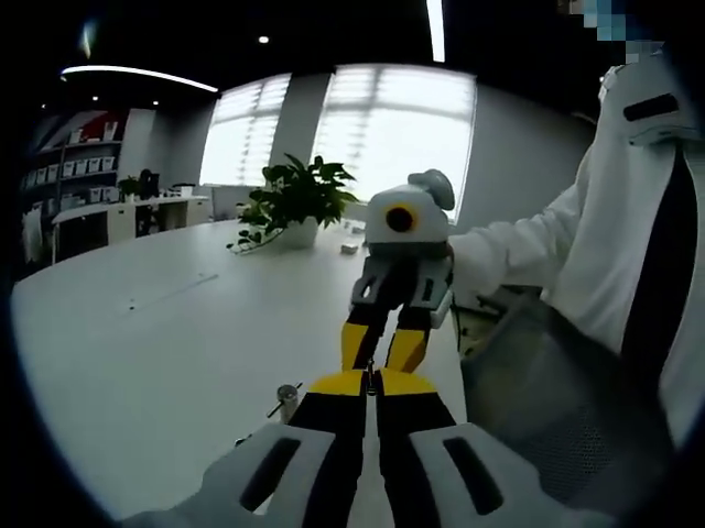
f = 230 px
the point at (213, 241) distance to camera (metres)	0.76
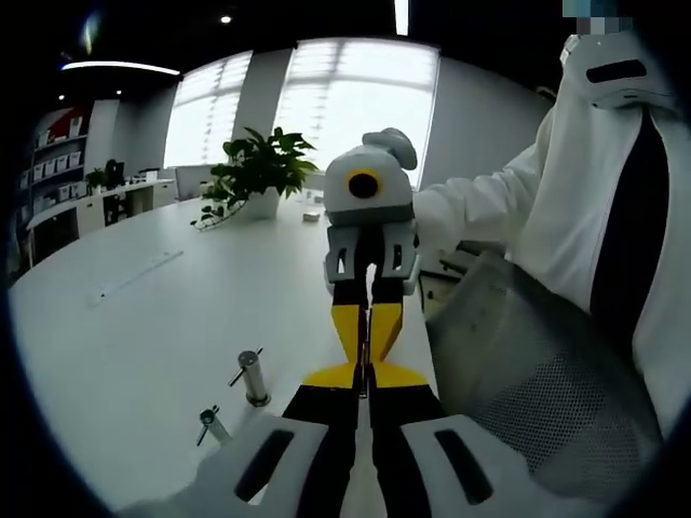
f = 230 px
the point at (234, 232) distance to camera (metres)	0.63
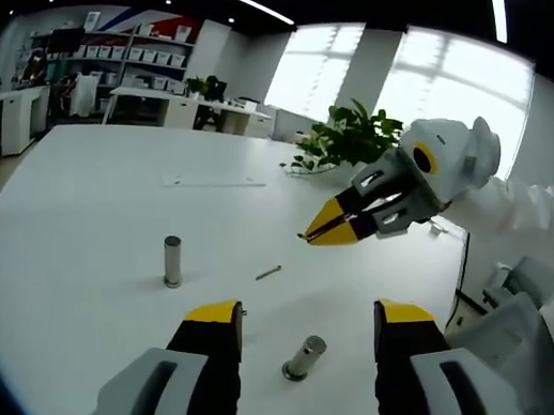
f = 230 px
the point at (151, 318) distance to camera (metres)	0.20
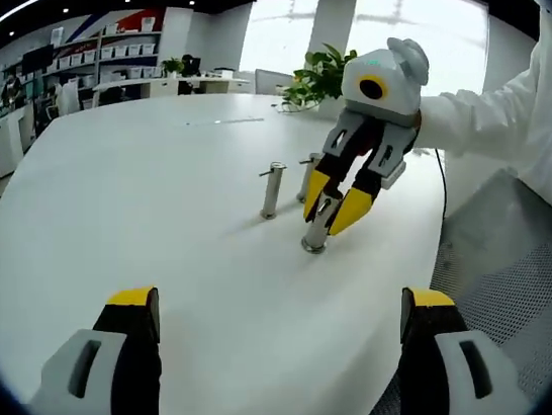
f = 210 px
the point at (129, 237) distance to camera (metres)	0.18
